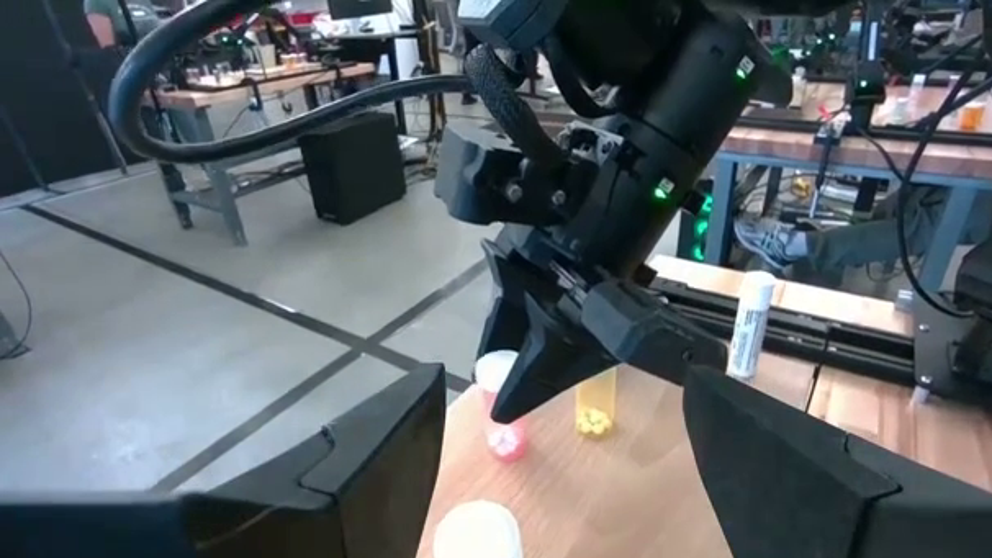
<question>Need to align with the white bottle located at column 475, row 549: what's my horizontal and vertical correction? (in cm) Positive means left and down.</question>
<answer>2.9, 9.2</answer>
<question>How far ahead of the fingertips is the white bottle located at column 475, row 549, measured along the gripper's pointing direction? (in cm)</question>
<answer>5.0</answer>
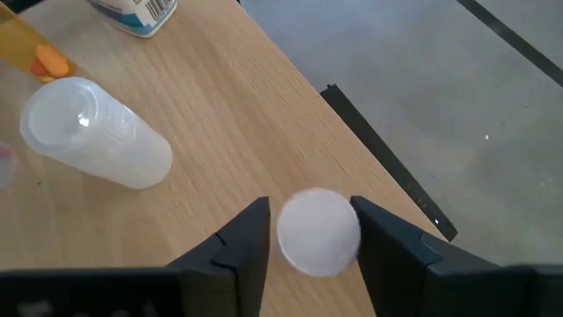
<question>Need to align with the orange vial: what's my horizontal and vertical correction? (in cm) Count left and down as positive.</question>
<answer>15.0, -5.8</answer>
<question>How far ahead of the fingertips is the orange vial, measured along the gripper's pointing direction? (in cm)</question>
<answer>7.2</answer>
